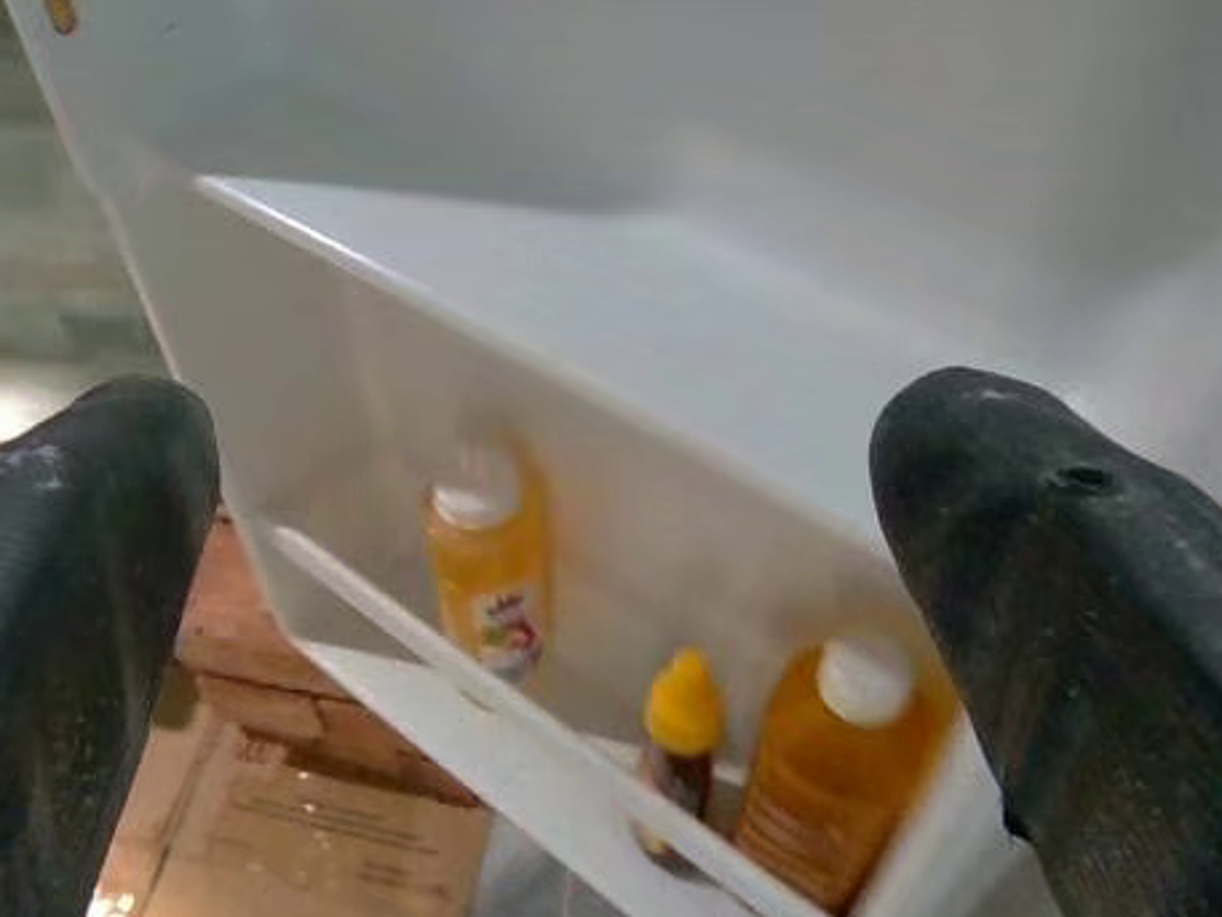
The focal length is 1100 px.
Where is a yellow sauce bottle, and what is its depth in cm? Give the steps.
Position in the image: (485, 511)
Edges: (433, 567), (550, 556)
Apparent size = √((550 − 433)² + (567 − 556)²) = 118 px
Actual size ≈ 5.5 cm
Distance from the camera = focal length × actual size ÷ apparent size = 1100 × 5.5 ÷ 118 = 51.3 cm
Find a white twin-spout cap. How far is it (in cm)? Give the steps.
Position in the image: (865, 675)
Edges: (816, 681), (913, 681)
Apparent size = 913 − 816 = 97 px
Actual size ≈ 3.2 cm
Distance from the camera = focal length × actual size ÷ apparent size = 1100 × 3.2 ÷ 97 = 36.3 cm
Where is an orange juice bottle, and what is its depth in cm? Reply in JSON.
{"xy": [846, 728], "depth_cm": 39.6}
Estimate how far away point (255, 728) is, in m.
0.865
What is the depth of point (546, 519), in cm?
51.0
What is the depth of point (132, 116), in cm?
39.3
